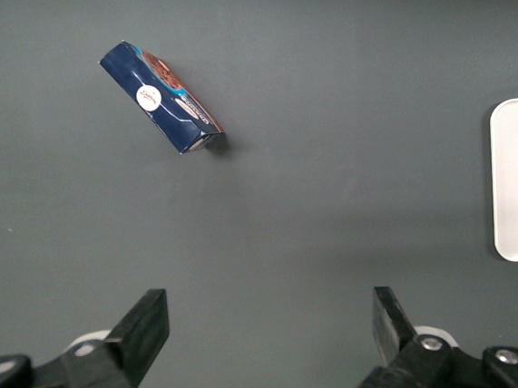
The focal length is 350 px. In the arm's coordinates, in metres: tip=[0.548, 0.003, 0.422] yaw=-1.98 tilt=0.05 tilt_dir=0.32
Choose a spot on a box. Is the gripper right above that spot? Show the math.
Box: at (143, 75)
Where the gripper would land: (292, 177)
Error right in the picture ≈ -0.176 m
Error up in the picture ≈ 0.141 m
Picture right, in the arm's axes = (cos(yaw), sin(yaw)) = (cos(-1.98), sin(-1.98)) = (-0.398, -0.917)
Picture up, in the arm's axes = (-sin(yaw), cos(yaw)) = (0.917, -0.398)
Move = error right × picture right + error up × picture up = -0.176 × (-0.398, -0.917) + 0.141 × (0.917, -0.398) = (0.199, 0.105) m
Target = tip + move = (0.548, 0.003) + (0.199, 0.105) = (0.747, 0.108) m
Length of the move = √(0.199² + 0.105²) = 0.225 m
Lined up (within 0.02 m)? 0.225 ≥ 0.02, so no
